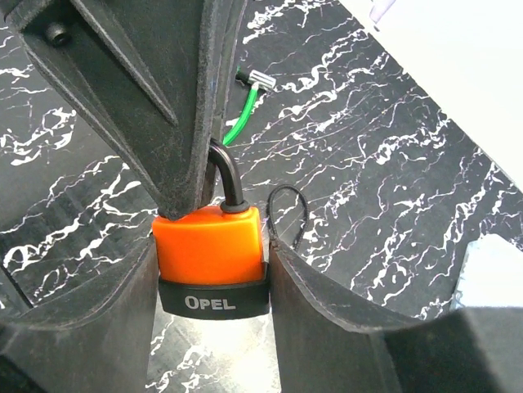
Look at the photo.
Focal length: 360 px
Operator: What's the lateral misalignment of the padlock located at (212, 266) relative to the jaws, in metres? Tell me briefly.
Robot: 0.005 m to the right, roughly.
